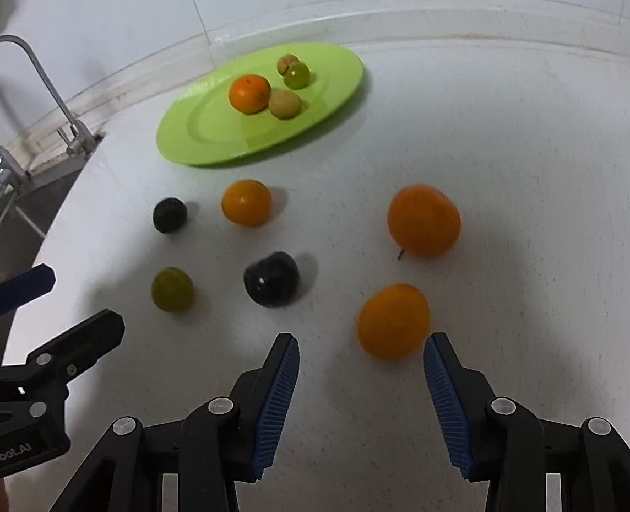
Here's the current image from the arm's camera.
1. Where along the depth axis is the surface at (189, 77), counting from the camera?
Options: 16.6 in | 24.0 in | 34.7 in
16.6 in
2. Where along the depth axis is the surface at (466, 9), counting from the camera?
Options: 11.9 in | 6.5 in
11.9 in
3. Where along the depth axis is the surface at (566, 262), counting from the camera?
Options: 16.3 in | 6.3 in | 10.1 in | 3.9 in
6.3 in
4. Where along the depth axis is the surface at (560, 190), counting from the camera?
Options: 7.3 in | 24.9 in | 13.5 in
7.3 in
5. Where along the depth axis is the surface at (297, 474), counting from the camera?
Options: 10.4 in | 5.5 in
5.5 in
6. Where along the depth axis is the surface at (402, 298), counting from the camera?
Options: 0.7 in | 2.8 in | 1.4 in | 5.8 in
5.8 in
